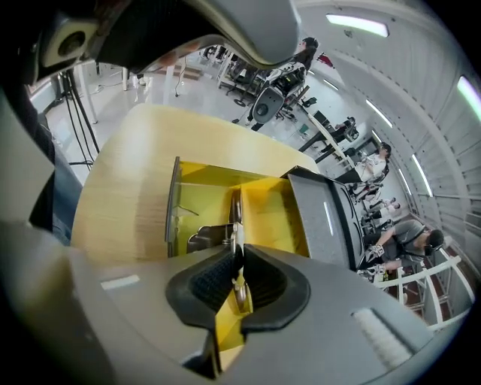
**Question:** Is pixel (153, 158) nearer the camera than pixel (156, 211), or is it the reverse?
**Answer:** Pixel (156, 211), by the look of it.

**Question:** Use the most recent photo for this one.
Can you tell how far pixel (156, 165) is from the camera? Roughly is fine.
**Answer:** Close to 49cm.

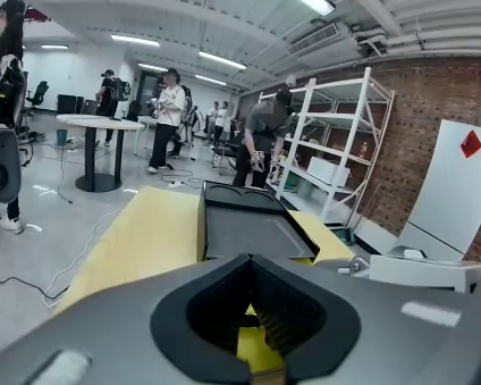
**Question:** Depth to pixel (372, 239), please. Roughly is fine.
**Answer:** That's 497cm.

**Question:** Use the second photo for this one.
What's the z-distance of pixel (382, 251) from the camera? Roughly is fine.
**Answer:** It's about 462cm away.

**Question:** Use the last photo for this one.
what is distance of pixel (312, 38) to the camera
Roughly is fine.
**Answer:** I'd say 506cm.

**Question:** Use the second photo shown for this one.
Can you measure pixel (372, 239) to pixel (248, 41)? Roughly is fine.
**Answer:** The distance is about 1165cm.

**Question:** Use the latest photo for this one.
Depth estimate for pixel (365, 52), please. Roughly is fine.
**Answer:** It's roughly 430cm from the lens.

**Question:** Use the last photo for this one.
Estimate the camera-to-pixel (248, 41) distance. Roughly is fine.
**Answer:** Maybe 774cm.

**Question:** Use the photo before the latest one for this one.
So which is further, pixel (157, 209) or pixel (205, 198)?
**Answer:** Pixel (205, 198).

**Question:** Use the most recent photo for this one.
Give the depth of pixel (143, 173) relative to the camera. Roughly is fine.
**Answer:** 646cm or so.

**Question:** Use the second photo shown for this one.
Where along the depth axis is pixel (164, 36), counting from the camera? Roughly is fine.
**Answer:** It's about 833cm away.

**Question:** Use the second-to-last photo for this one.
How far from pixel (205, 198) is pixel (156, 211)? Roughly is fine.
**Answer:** Roughly 23cm.

